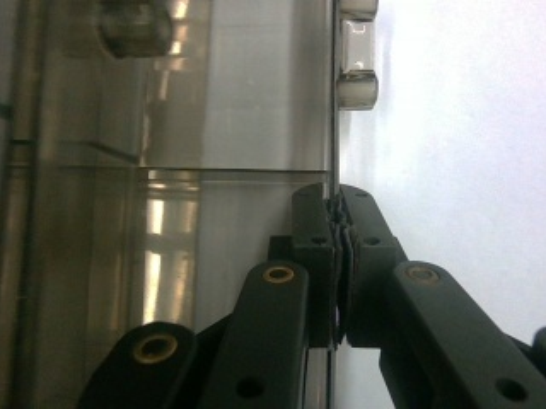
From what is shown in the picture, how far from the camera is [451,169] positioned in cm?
11.2

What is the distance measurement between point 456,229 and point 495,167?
0.074 feet

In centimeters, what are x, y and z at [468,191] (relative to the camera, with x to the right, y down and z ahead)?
(6.0, -0.4, 11.1)

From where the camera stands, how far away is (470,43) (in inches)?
4.48

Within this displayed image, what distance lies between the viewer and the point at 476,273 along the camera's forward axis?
0.109 meters

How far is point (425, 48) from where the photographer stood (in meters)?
0.115

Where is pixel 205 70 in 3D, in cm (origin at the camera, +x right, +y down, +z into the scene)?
(-2.1, -4.1, 11.5)

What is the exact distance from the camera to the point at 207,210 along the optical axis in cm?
10.2

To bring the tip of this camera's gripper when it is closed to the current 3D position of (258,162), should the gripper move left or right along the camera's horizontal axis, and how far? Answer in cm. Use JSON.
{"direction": "left", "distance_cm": 2.0}

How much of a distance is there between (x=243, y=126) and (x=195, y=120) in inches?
0.54

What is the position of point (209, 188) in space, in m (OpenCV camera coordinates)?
(-0.017, -0.004, 0.102)

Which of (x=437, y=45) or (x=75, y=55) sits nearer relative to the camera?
(x=75, y=55)

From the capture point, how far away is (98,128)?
0.071 meters

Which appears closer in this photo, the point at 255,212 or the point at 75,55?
the point at 75,55

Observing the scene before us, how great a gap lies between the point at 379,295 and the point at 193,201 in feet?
0.181

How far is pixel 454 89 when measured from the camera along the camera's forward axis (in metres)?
0.114

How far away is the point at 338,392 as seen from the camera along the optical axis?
0.102 m

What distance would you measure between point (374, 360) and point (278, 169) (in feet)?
0.196

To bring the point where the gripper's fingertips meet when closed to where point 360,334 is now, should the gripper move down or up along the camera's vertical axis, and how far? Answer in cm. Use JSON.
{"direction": "down", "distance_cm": 2.0}

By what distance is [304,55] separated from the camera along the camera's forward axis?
0.339 feet

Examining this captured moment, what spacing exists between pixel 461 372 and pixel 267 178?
68 mm

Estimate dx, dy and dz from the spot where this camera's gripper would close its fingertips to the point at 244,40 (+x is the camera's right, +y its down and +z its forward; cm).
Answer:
(-2.5, -6.1, 0.7)

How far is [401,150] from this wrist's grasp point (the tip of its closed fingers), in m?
0.035

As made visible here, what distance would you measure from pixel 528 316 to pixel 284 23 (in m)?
0.113

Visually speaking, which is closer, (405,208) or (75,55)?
(75,55)
